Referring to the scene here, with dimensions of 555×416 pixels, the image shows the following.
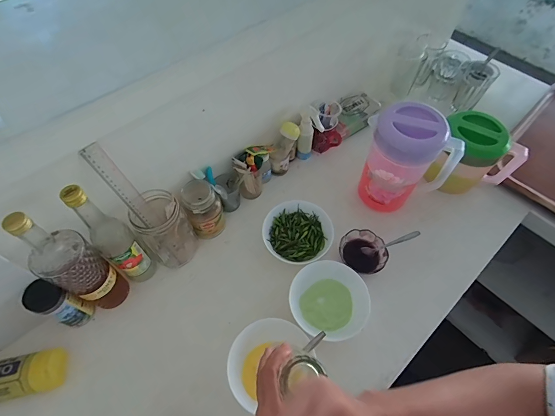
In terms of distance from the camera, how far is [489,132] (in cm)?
66.1

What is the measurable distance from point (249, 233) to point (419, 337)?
402mm

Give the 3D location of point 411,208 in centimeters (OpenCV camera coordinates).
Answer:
(30.5, 0.2, 72.3)

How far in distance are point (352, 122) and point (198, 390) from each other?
715 millimetres

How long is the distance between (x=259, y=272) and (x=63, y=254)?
35.8 cm

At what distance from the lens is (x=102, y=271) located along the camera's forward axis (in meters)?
0.529

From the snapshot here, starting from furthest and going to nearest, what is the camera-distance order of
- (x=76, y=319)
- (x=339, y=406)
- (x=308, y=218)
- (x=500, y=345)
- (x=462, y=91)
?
1. (x=500, y=345)
2. (x=462, y=91)
3. (x=308, y=218)
4. (x=76, y=319)
5. (x=339, y=406)

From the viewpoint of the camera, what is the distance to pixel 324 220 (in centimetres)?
67.5

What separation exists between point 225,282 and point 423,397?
444 mm

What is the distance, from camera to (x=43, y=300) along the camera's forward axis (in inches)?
20.00

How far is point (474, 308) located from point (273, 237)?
3.458ft

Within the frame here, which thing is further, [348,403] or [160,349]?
[160,349]

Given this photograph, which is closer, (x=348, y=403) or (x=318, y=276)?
(x=348, y=403)

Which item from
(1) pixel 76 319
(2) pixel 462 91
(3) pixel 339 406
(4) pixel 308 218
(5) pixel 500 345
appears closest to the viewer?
(3) pixel 339 406

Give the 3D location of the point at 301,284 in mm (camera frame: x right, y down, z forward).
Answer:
(46, 144, 594)

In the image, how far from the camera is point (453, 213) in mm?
742

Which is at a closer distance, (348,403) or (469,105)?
(348,403)

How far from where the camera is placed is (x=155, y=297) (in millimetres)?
625

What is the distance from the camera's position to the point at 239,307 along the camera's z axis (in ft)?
2.108

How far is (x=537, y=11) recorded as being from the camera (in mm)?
2020

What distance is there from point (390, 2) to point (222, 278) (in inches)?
57.21

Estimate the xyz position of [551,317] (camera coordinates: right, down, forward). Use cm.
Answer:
(83.3, 33.3, 96.2)

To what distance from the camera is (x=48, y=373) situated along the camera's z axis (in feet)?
1.667
